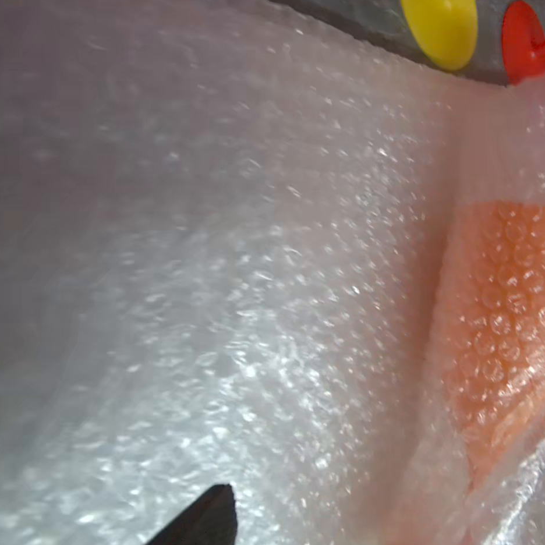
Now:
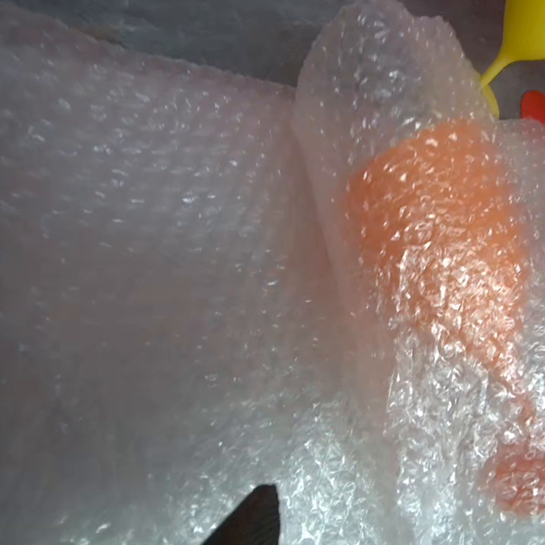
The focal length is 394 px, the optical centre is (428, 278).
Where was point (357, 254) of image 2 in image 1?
moved
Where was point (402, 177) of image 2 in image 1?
moved
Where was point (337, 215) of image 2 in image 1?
moved
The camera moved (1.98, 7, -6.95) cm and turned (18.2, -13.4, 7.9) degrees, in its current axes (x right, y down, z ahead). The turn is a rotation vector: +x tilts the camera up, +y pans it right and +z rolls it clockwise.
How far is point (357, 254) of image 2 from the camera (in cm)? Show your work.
In image 1: it moved, so can't triangulate
Depth by eye ≈ 16.8 cm
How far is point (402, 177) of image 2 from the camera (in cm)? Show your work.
In image 1: it moved, so can't triangulate
Depth by eye ≈ 16.2 cm
